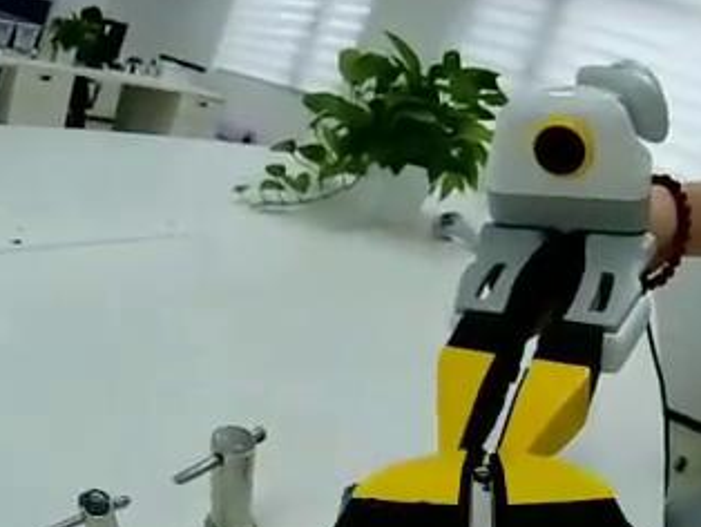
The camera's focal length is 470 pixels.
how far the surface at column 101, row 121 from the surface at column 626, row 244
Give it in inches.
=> approximately 179.0 inches
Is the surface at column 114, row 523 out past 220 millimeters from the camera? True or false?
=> false
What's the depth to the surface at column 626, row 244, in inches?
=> approximately 7.1 inches
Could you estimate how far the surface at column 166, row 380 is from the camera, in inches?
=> approximately 11.9 inches
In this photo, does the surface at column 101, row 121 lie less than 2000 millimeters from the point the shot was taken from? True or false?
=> false
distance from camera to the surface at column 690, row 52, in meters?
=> approximately 1.733 meters
